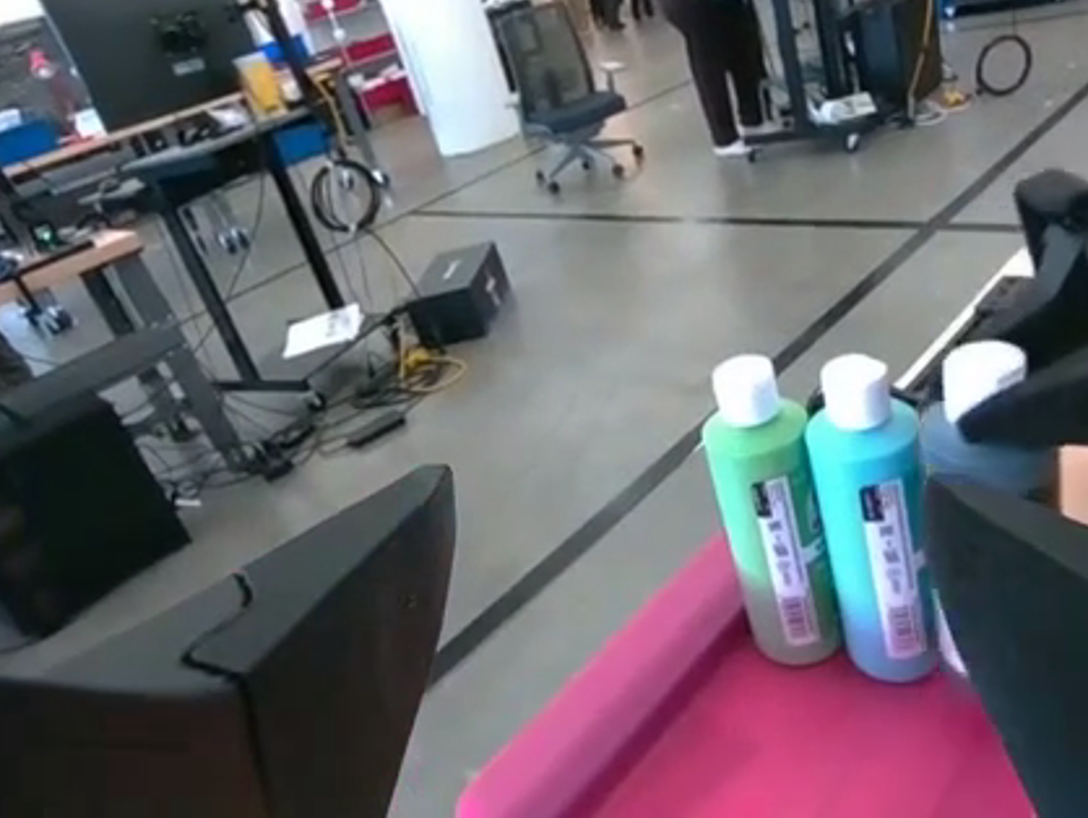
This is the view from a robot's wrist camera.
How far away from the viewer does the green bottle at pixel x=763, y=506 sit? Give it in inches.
Approx. 15.2 inches
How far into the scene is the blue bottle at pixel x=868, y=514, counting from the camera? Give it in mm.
Approx. 359 millimetres
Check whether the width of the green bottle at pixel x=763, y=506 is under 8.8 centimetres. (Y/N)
Y
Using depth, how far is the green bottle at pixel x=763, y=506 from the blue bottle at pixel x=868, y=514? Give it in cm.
Approx. 4.8 centimetres
